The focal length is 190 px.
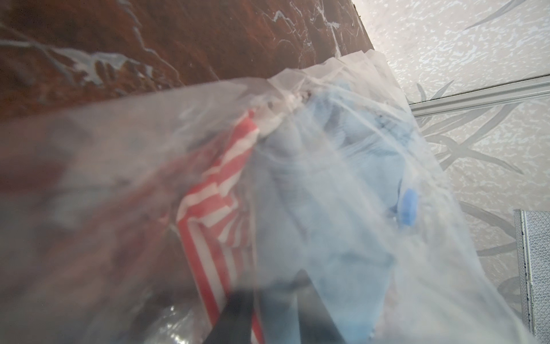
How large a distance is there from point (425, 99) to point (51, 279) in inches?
29.04

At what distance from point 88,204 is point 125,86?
4.5 centimetres

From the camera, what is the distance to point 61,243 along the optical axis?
0.06 metres

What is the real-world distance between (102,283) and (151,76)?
8.1 centimetres

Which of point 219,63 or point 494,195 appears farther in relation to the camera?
point 494,195

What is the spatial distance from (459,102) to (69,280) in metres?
0.74

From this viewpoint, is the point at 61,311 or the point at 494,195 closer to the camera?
the point at 61,311

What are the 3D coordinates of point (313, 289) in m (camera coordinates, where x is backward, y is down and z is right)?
(-0.082, 0.047, 0.017)

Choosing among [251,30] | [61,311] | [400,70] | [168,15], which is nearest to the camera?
[61,311]

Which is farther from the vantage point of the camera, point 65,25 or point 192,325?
point 192,325

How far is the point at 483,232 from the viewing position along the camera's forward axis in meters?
0.47

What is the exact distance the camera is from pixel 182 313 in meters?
0.09

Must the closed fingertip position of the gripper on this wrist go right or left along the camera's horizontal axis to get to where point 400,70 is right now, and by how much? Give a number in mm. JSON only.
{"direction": "right", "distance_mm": 298}

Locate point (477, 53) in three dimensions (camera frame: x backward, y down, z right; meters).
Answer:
(-0.388, -0.222, 0.412)

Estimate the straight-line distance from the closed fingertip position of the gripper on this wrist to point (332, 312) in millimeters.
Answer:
81

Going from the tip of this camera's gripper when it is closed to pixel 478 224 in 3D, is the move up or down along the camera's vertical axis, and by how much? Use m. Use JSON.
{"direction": "down", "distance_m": 0.072}

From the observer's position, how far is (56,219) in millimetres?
64

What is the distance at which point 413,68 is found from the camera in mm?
445

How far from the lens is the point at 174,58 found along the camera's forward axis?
0.09 metres

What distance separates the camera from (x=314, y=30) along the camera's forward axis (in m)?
0.19

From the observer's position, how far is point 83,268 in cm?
6.8

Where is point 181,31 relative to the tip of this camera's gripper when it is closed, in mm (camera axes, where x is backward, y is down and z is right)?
(0, -115, -46)

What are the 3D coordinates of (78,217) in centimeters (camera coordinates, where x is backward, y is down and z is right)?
(-6.8, 1.5, -6.9)

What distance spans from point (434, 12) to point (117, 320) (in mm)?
504

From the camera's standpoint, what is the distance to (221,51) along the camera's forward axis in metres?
0.11

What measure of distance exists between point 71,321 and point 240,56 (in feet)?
0.45

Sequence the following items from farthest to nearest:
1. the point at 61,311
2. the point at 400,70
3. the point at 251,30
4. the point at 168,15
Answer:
the point at 400,70
the point at 251,30
the point at 168,15
the point at 61,311
